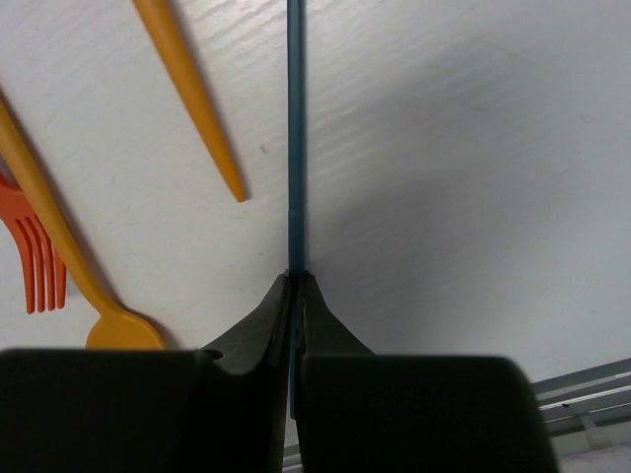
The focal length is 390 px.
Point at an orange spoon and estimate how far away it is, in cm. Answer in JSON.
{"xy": [59, 247], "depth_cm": 14.6}
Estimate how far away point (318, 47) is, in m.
0.112
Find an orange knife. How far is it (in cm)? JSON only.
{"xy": [192, 99], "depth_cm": 11.6}
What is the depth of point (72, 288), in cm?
16.2
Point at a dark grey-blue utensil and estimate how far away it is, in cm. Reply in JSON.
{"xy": [294, 118], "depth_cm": 11.9}
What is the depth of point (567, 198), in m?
0.124
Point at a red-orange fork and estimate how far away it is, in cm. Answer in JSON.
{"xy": [39, 258], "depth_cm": 15.0}
